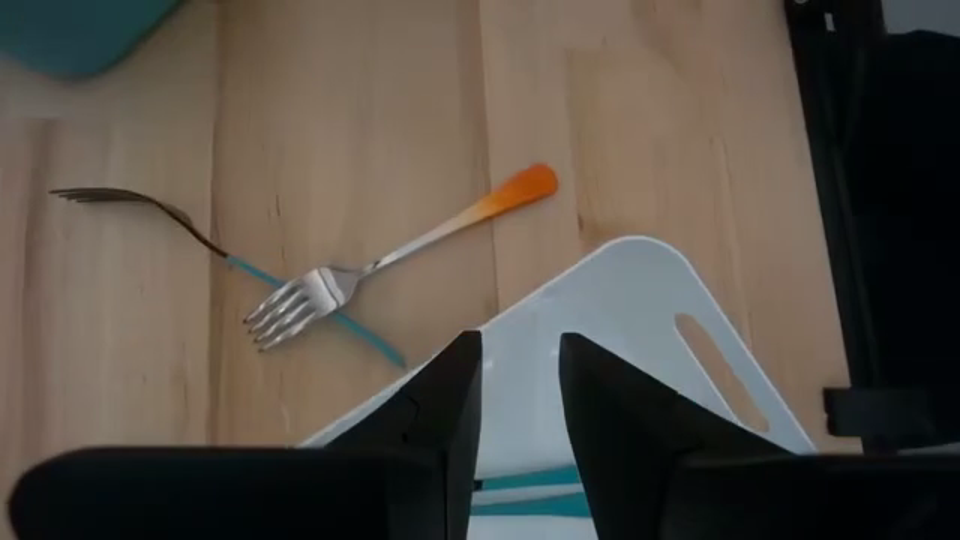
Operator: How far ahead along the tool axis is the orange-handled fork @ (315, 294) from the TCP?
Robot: around 4.7 inches
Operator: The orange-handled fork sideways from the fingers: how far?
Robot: 3.6 inches to the left
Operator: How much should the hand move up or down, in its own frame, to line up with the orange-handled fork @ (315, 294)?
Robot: 1.3 inches down
